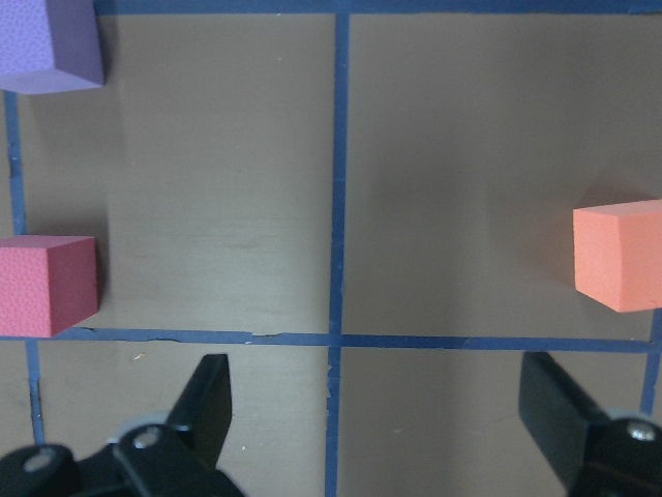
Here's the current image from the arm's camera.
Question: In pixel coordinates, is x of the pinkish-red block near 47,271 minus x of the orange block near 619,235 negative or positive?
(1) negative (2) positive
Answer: (1) negative

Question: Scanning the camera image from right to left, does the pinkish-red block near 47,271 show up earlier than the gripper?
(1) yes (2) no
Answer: (2) no

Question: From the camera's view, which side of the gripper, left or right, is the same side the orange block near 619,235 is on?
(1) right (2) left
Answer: (1) right

